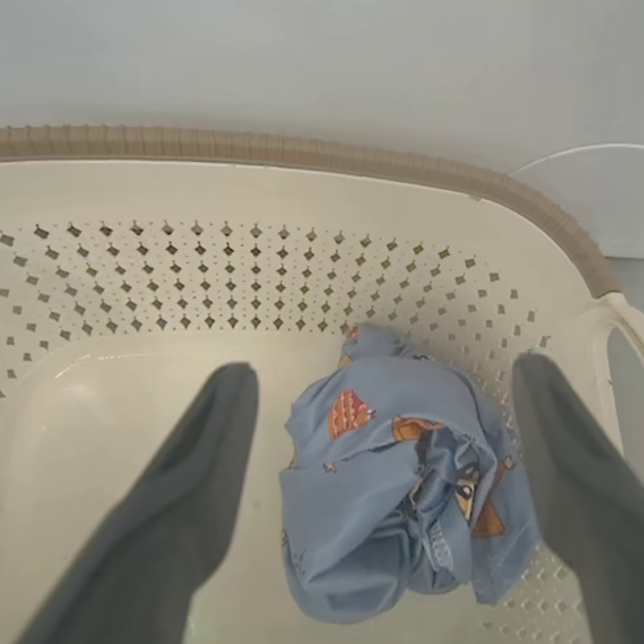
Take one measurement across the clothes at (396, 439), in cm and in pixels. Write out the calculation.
Actual size ≈ 10.4 cm
Edges: (381, 325), (418, 593)
Size in the image = √((418 − 381)² + (593 − 325)²) = 271 px
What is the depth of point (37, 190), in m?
0.218
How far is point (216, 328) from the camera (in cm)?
30.1
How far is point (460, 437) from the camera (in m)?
0.231
